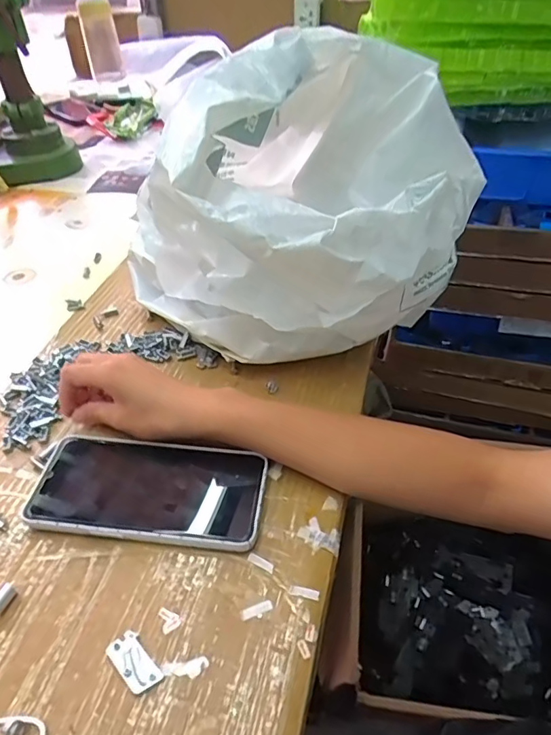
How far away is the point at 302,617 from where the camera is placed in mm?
318

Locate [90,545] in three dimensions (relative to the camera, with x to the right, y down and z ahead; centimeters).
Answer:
(-12.7, 12.3, 35.3)

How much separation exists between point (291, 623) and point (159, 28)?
1.280m

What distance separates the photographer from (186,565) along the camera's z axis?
0.341 meters

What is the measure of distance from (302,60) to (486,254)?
17.27 inches

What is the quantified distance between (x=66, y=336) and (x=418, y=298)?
347mm

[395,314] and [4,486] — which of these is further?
[395,314]

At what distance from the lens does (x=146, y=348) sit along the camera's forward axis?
0.498 meters

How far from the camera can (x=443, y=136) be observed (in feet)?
1.624

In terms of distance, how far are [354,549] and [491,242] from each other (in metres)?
0.493

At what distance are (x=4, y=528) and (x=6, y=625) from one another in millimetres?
70

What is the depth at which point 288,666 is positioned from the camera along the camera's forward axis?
0.974ft

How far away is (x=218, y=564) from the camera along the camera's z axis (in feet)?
1.122

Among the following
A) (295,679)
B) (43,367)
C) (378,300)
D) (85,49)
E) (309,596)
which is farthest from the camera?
(85,49)

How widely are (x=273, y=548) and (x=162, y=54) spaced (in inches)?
48.68

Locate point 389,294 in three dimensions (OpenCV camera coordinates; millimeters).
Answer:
(94, -60, 422)

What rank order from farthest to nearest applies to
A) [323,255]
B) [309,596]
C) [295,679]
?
[323,255] > [309,596] > [295,679]

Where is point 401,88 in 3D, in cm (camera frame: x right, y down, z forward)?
(12.1, -26.9, 49.3)

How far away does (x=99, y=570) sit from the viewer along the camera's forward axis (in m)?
0.339

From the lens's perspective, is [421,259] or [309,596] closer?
[309,596]

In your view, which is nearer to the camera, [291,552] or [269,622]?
[269,622]

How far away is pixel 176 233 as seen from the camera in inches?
17.77

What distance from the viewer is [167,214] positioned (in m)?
0.443
